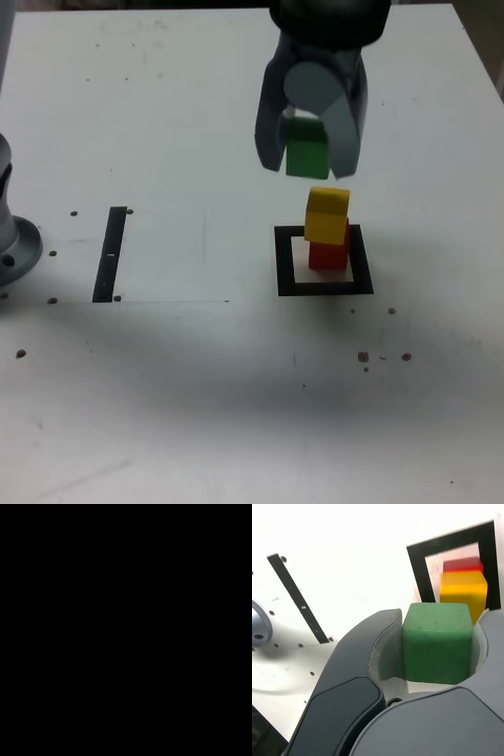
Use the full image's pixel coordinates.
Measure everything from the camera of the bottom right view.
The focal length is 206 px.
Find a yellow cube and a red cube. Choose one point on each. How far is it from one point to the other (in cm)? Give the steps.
Yellow cube: at (463, 596), depth ≈ 17.7 cm
Red cube: at (462, 564), depth ≈ 22.4 cm
Offset across the image ≈ 4.4 cm
Depth offset = 22.4 - 17.7 = 4.7 cm
Total distance = √(offset across the image² + depth offset²) = √(4.4² + 4.7²) = 6.4 cm
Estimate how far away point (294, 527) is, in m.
0.25
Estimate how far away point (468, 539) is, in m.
0.23
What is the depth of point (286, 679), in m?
0.42
